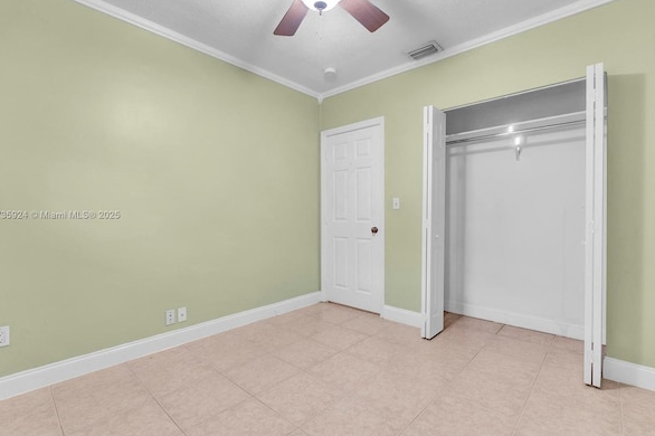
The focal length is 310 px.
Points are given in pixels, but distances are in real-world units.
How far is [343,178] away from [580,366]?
2.92 metres

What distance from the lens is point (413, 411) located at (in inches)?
73.4

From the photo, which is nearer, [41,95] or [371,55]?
[41,95]

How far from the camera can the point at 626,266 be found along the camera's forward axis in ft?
7.19

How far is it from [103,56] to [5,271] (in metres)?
1.69

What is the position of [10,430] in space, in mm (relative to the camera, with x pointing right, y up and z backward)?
(-1742, -1171, -1762)

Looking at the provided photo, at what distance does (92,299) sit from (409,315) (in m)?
2.89

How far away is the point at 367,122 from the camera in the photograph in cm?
372

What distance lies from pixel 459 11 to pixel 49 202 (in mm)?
3405

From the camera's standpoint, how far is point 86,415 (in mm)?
1890

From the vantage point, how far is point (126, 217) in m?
2.58

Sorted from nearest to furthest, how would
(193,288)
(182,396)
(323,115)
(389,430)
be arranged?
1. (389,430)
2. (182,396)
3. (193,288)
4. (323,115)

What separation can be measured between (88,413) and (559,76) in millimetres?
4072

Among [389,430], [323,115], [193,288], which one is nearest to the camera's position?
[389,430]

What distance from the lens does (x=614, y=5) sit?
2.23 metres

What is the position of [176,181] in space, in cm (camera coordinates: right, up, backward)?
(-138, 33, -287)

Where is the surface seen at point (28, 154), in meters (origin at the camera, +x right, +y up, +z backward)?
(-2.03, 0.43, -2.16)

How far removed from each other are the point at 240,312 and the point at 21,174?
2.10 m

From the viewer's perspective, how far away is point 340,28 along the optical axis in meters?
2.70

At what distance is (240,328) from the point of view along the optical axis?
326 cm

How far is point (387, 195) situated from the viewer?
3589 mm

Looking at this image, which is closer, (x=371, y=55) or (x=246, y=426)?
(x=246, y=426)
